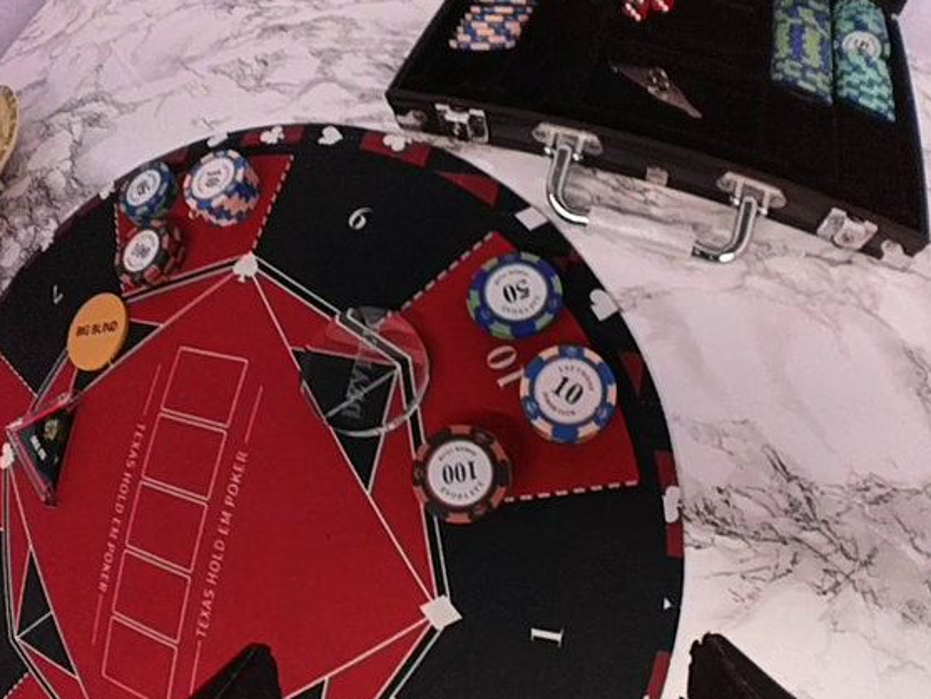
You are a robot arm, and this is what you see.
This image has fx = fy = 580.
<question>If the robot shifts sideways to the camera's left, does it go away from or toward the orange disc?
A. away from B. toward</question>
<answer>B</answer>
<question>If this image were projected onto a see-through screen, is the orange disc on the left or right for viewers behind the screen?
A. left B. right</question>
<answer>B</answer>
